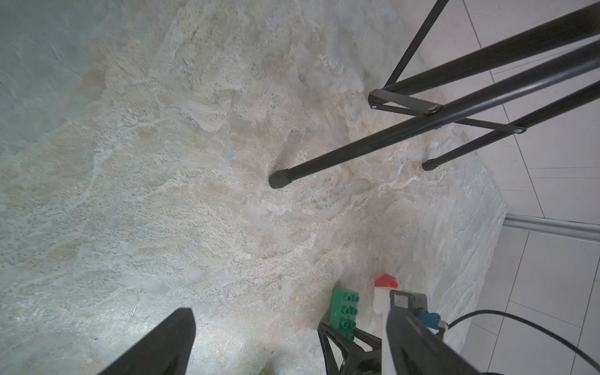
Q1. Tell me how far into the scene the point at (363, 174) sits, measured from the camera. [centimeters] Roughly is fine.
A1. 30 centimeters

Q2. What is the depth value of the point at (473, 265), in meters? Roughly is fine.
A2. 0.54 meters

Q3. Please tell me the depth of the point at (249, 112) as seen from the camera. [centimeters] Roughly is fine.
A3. 21 centimeters

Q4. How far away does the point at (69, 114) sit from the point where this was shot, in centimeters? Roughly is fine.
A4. 15 centimeters

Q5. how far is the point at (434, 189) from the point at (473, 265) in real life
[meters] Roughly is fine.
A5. 0.29 meters

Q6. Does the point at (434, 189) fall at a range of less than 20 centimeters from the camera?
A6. No

